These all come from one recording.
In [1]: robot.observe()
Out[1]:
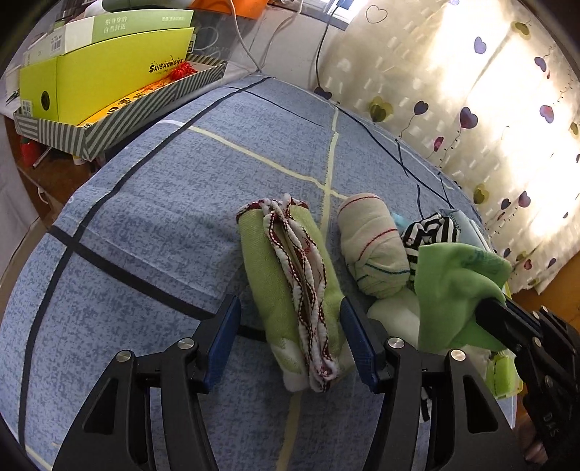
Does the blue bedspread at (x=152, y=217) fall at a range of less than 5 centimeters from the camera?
No.
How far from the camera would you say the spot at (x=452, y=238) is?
14 centimeters.
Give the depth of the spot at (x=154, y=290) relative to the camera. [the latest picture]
11 centimeters.
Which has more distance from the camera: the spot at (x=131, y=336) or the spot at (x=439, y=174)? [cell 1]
The spot at (x=439, y=174).
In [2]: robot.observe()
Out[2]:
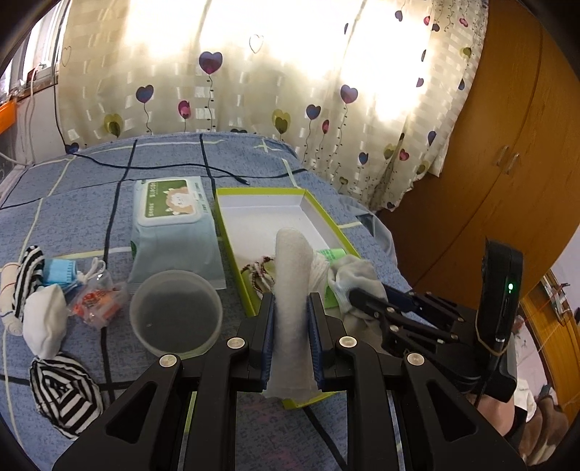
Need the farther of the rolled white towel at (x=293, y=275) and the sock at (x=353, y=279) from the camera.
The sock.
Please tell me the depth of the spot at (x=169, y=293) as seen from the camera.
14 centimeters.
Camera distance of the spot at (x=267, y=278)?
20 centimeters.
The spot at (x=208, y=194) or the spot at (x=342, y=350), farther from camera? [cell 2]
The spot at (x=208, y=194).
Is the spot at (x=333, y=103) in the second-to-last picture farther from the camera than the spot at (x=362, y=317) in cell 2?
Yes.
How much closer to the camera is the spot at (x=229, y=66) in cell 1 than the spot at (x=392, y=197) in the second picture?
49 centimeters.
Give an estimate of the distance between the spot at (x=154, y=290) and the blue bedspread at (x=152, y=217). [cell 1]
5 centimeters.
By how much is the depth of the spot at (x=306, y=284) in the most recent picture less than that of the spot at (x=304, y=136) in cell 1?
15 centimeters.
